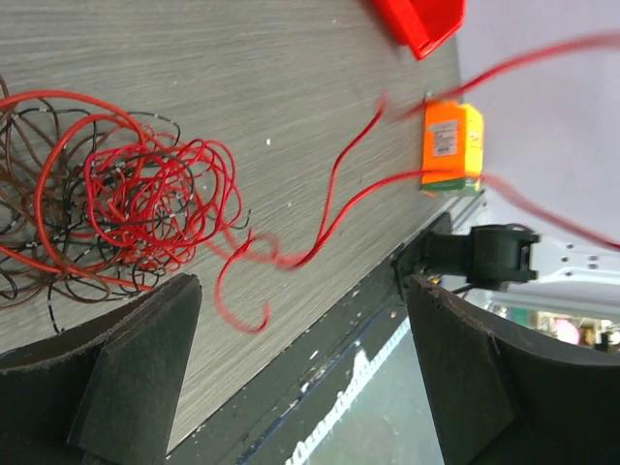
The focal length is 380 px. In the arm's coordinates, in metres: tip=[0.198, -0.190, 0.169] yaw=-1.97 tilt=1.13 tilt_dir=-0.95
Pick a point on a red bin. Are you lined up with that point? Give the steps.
Red bin: pixel (420, 24)
Spot straight below the gripper: (134, 262)
Error right in the picture ≈ 0.332 m
Error up in the picture ≈ 0.279 m
Picture right, in the arm's axes = (cos(yaw), sin(yaw)) = (cos(-1.97), sin(-1.97)) = (-0.389, -0.921)
Picture up, in the arm's axes = (-sin(yaw), cos(yaw)) = (0.921, -0.389)
Move = error right · picture right + error up · picture up = 0.332 · (-0.389, -0.921) + 0.279 · (0.921, -0.389) = (0.128, -0.414) m
New position = tip + move = (0.198, -0.190) + (0.128, -0.414) = (0.326, -0.604) m
Length of the move = √(0.128² + (-0.414)²) = 0.433 m
Lined up (within 0.02 m)? 0.433 ≥ 0.02, so no
